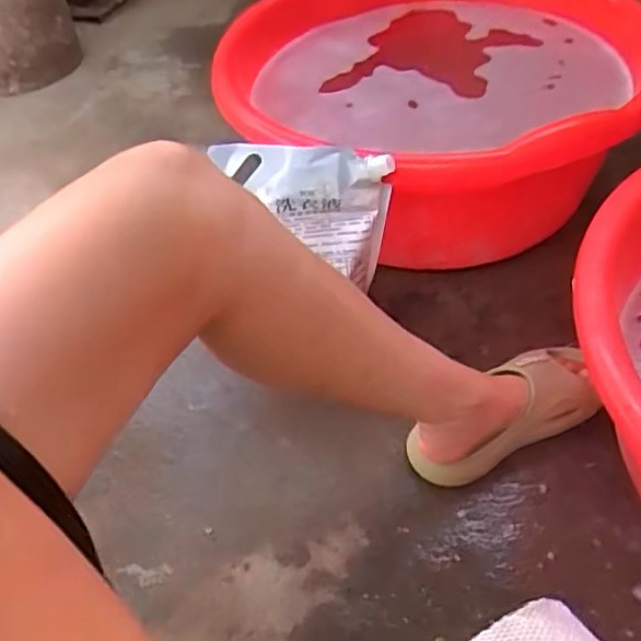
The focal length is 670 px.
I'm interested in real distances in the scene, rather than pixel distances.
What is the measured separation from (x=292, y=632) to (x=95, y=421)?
32.8 cm

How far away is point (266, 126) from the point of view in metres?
0.80

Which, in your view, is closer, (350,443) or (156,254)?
(156,254)

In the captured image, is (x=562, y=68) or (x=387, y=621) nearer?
(x=387, y=621)

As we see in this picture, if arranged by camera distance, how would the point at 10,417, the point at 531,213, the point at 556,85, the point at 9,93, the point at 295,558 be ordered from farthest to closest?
the point at 9,93 → the point at 556,85 → the point at 531,213 → the point at 295,558 → the point at 10,417

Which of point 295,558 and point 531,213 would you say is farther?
point 531,213

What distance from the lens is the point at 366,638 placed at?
58.8cm

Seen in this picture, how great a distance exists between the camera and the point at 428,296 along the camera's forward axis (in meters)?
0.85

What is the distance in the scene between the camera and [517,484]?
2.206 ft

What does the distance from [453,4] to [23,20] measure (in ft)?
2.71

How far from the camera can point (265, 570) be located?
637 mm

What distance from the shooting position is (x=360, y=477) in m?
0.69

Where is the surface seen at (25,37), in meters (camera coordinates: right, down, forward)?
(-0.590, -0.567, 1.344)

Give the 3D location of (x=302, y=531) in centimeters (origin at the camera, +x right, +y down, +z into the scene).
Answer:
(-1.8, 20.8, 66.2)

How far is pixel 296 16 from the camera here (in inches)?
39.00

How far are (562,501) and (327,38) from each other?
755 millimetres

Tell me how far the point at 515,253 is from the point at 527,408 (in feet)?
0.92

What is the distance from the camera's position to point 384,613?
23.66 inches

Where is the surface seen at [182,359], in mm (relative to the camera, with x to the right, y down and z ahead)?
(-158, 44, 765)

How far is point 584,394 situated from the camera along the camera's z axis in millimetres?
701

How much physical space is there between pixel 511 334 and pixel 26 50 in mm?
1098

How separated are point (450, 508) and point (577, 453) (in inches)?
5.81

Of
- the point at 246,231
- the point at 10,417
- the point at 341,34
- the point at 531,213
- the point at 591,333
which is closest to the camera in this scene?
the point at 10,417
